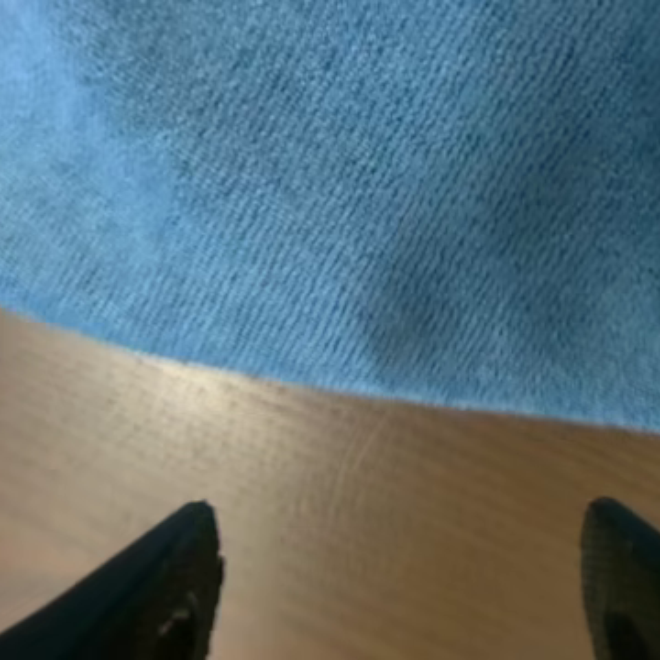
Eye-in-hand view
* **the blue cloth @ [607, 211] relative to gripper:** Right by 4.2 cm, then up by 4.4 cm, then forward by 4.3 cm
